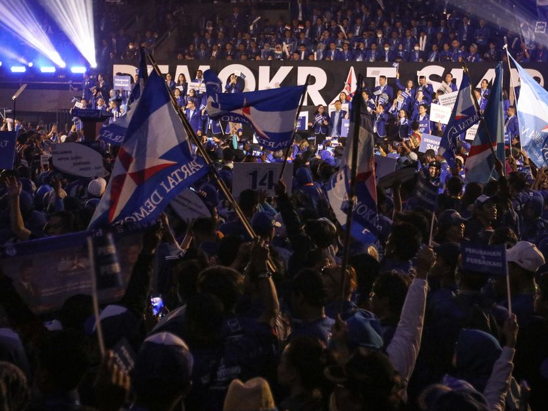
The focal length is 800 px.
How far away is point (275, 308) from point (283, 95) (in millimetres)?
5701

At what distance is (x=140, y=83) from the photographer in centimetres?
621

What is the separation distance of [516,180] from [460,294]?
532 centimetres

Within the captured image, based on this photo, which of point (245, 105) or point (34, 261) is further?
point (245, 105)

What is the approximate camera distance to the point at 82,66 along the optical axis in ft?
95.4

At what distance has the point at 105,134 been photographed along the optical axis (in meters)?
10.3

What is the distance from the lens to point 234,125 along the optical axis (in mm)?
21375

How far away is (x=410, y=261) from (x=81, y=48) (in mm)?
25776

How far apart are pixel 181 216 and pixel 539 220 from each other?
391 centimetres

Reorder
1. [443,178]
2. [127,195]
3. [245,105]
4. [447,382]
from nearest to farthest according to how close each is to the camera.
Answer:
[447,382], [127,195], [245,105], [443,178]

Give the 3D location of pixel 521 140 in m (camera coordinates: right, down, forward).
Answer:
(3.24, -0.86, 10.52)

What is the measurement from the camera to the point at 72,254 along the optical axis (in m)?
4.13

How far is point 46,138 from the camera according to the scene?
63.6 ft

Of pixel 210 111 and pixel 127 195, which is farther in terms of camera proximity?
pixel 210 111

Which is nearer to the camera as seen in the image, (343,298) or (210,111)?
(343,298)

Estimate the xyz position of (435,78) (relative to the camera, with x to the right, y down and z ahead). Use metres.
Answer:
(4.62, -3.63, 23.00)

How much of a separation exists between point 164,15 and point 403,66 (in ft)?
33.6

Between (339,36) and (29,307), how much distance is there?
2238 centimetres

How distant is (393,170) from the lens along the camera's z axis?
855cm

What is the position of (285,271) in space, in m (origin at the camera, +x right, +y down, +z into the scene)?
(0.08, 0.46, 5.62)

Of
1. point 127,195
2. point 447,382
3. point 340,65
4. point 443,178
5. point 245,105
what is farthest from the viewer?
point 340,65

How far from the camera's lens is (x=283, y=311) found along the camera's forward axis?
4629mm

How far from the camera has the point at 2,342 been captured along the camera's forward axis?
11.5ft
